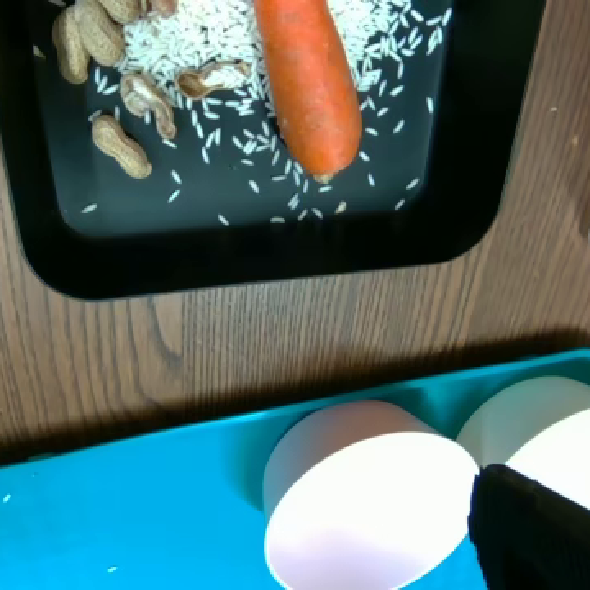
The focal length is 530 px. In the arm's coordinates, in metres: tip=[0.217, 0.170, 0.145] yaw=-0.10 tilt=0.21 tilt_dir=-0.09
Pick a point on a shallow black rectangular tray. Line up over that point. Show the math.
Shallow black rectangular tray: pixel (146, 248)
Where the gripper would land: (143, 224)
Error right in the picture: about 0.001 m
Error up in the picture: about -0.009 m
Picture right, in the arm's axes = (cos(yaw), sin(yaw)) = (cos(-0.10), sin(-0.10)) = (0.995, -0.100)
Picture up, in the arm's axes = (-sin(yaw), cos(yaw)) = (0.100, 0.995)
Move = error right * picture right + error up * picture up = 0.001 * (0.995, -0.100) + (-0.009) * (0.100, 0.995) = (0.000, -0.009) m
Goal = tip + move = (0.217, 0.170) + (0.000, -0.009) = (0.217, 0.161) m
Distance to move = sqrt(0.000^2 + (-0.009)^2) = 0.009 m
Lined up before moving (within 0.02 m)? 0.009 < 0.02, so yes
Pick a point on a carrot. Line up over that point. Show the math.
Carrot: pixel (310, 76)
Where the gripper would land: (143, 224)
Error right in the picture: about 0.059 m
Error up in the picture: about 0.061 m
Picture right, in the arm's axes = (cos(yaw), sin(yaw)) = (cos(-0.10), sin(-0.10)) = (0.995, -0.100)
Picture up, in the arm's axes = (-sin(yaw), cos(yaw)) = (0.100, 0.995)
Move = error right * picture right + error up * picture up = 0.059 * (0.995, -0.100) + 0.061 * (0.100, 0.995) = (0.065, 0.055) m
Goal = tip + move = (0.217, 0.170) + (0.065, 0.055) = (0.282, 0.225) m
Distance to move = sqrt(0.065^2 + 0.055^2) = 0.085 m
Lined up before moving (within 0.02 m)? 0.085 >= 0.02, so no
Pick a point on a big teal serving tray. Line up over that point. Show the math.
Big teal serving tray: pixel (128, 513)
Where the gripper would land: (143, 224)
Error right in the picture: about -0.017 m
Error up in the picture: about -0.171 m
Picture right, in the arm's axes = (cos(yaw), sin(yaw)) = (cos(-0.10), sin(-0.10)) = (0.995, -0.100)
Picture up, in the arm's axes = (-sin(yaw), cos(yaw)) = (0.100, 0.995)
Move = error right * picture right + error up * picture up = -0.017 * (0.995, -0.100) + (-0.171) * (0.100, 0.995) = (-0.034, -0.168) m
Goal = tip + move = (0.217, 0.170) + (-0.034, -0.168) = (0.183, 0.002) m
Distance to move = sqrt((-0.034)^2 + (-0.168)^2) = 0.171 m
Lined up before moving (within 0.02 m)? 0.171 >= 0.02, so no
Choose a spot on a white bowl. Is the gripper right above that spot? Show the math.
White bowl: pixel (584, 441)
Where the gripper would land: (143, 224)
Error right in the picture: about 0.224 m
Error up in the picture: about -0.118 m
Picture right, in the arm's axes = (cos(yaw), sin(yaw)) = (cos(-0.10), sin(-0.10)) = (0.995, -0.100)
Picture up, in the arm's axes = (-sin(yaw), cos(yaw)) = (0.100, 0.995)
Move = error right * picture right + error up * picture up = 0.224 * (0.995, -0.100) + (-0.118) * (0.100, 0.995) = (0.211, -0.140) m
Goal = tip + move = (0.217, 0.170) + (0.211, -0.140) = (0.428, 0.030) m
Distance to move = sqrt(0.211^2 + (-0.140)^2) = 0.253 m
Lined up (within 0.02 m)? 0.253 >= 0.02, so no
